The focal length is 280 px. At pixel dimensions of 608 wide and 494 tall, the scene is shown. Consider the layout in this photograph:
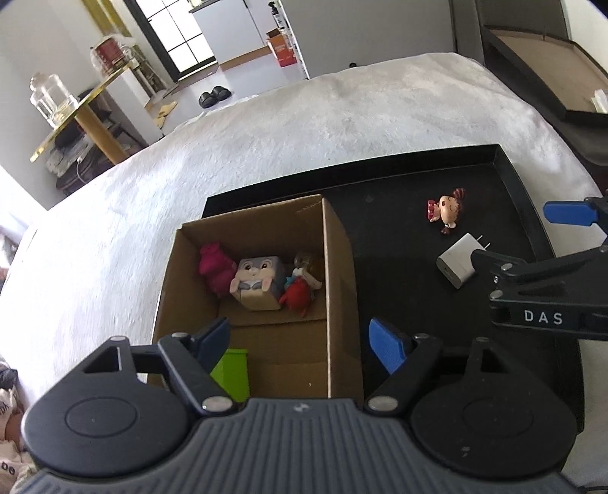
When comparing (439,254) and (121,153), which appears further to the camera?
(121,153)

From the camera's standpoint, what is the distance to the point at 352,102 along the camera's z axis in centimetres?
46.2

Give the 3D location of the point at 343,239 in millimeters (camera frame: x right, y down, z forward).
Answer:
(37, -12, 235)

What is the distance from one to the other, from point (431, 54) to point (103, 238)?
84.0 centimetres

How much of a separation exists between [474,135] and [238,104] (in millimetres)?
519

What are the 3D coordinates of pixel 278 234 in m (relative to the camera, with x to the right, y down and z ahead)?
(-0.019, -0.017, 0.256)

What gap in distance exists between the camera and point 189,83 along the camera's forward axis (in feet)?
7.552

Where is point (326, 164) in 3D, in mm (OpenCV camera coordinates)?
(39, -127, 388)

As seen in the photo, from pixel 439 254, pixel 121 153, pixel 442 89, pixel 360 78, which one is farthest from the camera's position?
pixel 121 153

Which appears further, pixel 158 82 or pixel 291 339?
pixel 158 82

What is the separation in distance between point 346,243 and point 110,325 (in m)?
0.367

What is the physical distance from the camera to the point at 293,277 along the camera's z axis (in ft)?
0.839

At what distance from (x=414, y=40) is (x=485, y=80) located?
3.662ft

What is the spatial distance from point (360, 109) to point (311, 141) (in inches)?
4.46

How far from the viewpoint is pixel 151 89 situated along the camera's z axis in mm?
2294

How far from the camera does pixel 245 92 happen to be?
1.689 meters

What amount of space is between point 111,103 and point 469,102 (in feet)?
5.536

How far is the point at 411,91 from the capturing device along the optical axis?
0.427 m

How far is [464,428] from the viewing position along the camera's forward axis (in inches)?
1.79

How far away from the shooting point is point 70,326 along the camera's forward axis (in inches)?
15.45

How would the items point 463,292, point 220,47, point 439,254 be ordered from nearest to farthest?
point 463,292, point 439,254, point 220,47

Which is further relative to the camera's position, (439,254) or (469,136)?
(469,136)

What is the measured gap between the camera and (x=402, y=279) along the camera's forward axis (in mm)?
262
